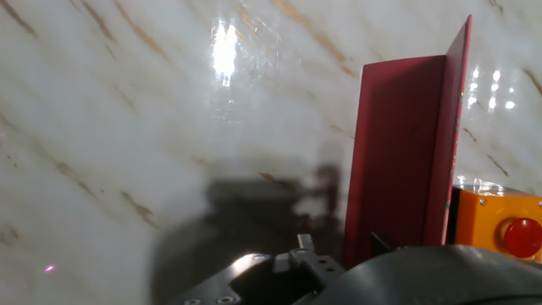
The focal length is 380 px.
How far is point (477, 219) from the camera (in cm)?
38.8
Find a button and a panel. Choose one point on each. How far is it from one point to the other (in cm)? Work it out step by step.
Button: at (522, 235), depth ≈ 37.6 cm
Panel: at (405, 161), depth ≈ 36.3 cm
Gap in the image plane ≈ 13.9 cm
Depth gap = 37.6 - 36.3 = 1.3 cm
Total distance = √(gap in the image plane² + depth gap²) = √(13.9² + 1.3²) = 14.0 cm
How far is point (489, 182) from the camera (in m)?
0.455
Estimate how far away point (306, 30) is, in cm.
41.0
